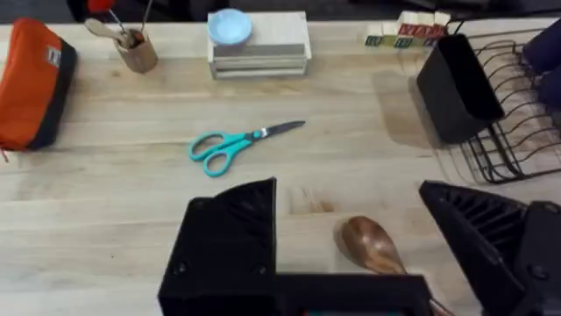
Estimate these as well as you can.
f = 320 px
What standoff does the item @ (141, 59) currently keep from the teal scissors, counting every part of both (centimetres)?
17.7 centimeters
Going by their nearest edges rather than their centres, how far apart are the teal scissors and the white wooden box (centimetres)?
9.7 centimeters
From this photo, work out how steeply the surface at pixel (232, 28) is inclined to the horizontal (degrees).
0 degrees
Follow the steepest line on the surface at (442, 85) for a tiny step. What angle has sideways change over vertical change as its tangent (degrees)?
7 degrees
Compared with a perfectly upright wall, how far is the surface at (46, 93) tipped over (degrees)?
28 degrees
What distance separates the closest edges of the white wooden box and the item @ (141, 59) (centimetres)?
10.2 centimeters
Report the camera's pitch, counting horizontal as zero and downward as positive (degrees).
68 degrees
